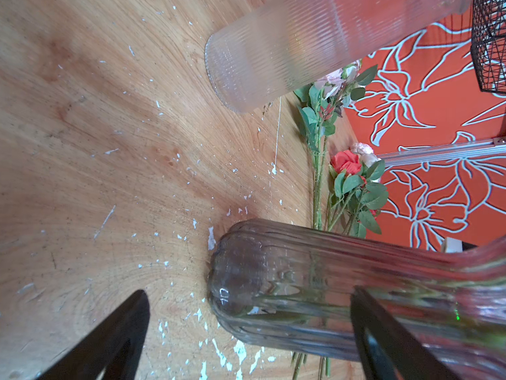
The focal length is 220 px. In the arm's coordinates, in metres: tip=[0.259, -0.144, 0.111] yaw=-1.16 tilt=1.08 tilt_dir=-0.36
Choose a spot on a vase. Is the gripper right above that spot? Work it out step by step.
Vase: at (477, 302)
Where the gripper would land: (130, 273)
Gap right in the image ~ 0.080 m
Gap up in the image ~ -0.005 m
Image right, in the arm's axes = (cos(yaw), sin(yaw)) = (cos(-1.16), sin(-1.16)) = (0.399, -0.917)
Image up, in the arm's axes = (-sin(yaw), cos(yaw)) = (0.917, 0.399)
Move = gap right * image right + gap up * image up = 0.080 * (0.399, -0.917) + (-0.005) * (0.917, 0.399) = (0.027, -0.075) m
Goal = tip + move = (0.259, -0.144) + (0.027, -0.075) = (0.286, -0.219) m
Distance to move = sqrt(0.027**2 + (-0.075)**2) = 0.080 m
Lined up (within 0.02 m)? 0.080 >= 0.02, so no
